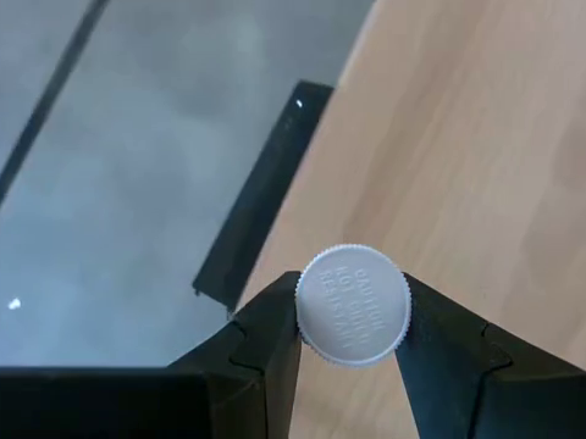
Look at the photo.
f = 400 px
Please tell me whether the white-capped pink bottle at [352, 304] or the point at [420, 100] is farther from the camera. Answer: point at [420, 100]
Find the real distance, not the image one, between the point at [60, 182] and the white-capped pink bottle at [352, 304]. In centimetres, please. No need to be exact. Leave out the unit. Answer: 150
When you look at this picture and think about how far things are from the camera, which would you say is nearer, the point at [10, 20] or the point at [526, 204]? Answer: point at [526, 204]
Which one is deeper in the image, the point at [443, 134] or the point at [60, 182]? Answer: point at [60, 182]
How distant is the point at [276, 87] from the point at [526, 204]? In centimetres, please. No need to be exact. Leave out the unit. Answer: 115
Check whether the distance from the camera to the point at [567, 114] exceeds 40cm. Answer yes or no. Answer: No
I'd like the distance from the camera to the point at [276, 87]. In centimetres, please. No need to be exact. Leave out the unit. Answer: 124
